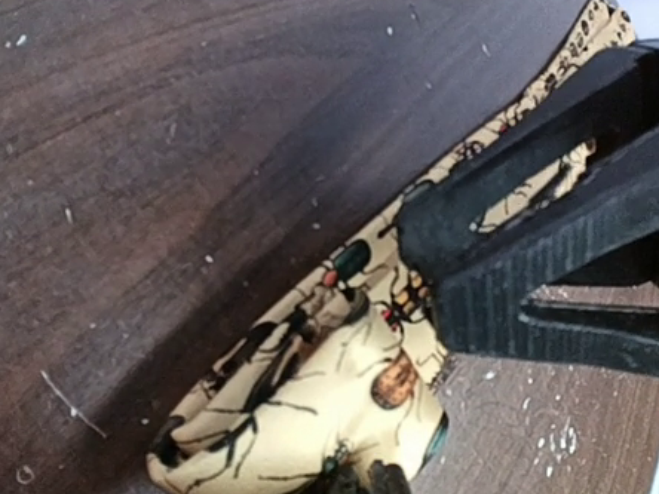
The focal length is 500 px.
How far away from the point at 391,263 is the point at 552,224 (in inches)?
2.71

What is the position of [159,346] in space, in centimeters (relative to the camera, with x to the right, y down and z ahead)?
(-3.7, 2.1, 10.2)

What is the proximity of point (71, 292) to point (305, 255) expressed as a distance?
0.060 m

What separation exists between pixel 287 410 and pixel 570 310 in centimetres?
5.5

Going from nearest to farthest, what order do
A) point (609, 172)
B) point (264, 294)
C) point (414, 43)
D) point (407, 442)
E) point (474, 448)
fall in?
point (609, 172)
point (407, 442)
point (264, 294)
point (474, 448)
point (414, 43)

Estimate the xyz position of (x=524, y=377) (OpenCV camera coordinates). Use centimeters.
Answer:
(7.2, 4.9, 17.1)

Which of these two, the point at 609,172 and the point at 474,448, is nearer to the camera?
the point at 609,172

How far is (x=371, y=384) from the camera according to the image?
97mm

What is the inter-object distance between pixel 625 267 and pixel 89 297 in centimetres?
13.3

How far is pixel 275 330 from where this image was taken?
10.6cm

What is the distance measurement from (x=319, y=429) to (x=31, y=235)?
0.070 m

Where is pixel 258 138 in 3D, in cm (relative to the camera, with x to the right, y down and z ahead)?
(-1.9, -2.9, 13.1)

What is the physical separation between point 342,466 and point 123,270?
0.060 metres

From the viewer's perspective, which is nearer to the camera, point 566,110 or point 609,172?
point 609,172

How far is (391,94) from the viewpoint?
0.548 ft

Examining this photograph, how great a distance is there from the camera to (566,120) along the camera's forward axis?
101 millimetres

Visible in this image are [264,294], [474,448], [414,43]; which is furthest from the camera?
[414,43]

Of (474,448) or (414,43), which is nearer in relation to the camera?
(474,448)

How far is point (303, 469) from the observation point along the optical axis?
0.084 metres

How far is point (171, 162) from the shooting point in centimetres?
11.4

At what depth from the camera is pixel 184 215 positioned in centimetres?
11.3

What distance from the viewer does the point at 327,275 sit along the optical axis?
0.128 metres

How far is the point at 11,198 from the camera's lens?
9.0 cm
